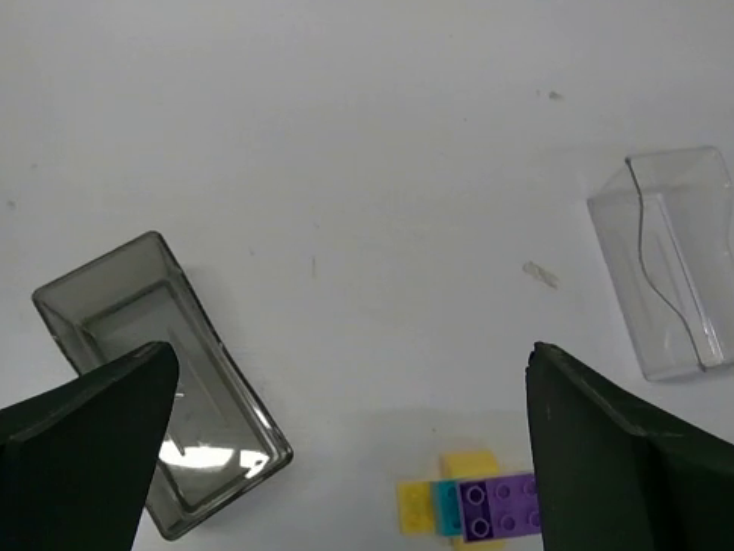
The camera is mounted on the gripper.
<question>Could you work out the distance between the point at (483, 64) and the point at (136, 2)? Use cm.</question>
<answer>29.1</answer>
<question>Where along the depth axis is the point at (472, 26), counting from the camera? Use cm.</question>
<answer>52.8</answer>
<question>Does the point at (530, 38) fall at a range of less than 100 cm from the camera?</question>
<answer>Yes</answer>
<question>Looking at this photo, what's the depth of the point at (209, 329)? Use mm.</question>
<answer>357</answer>
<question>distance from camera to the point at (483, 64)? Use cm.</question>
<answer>51.6</answer>
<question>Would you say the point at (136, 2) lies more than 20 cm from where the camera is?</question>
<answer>Yes</answer>
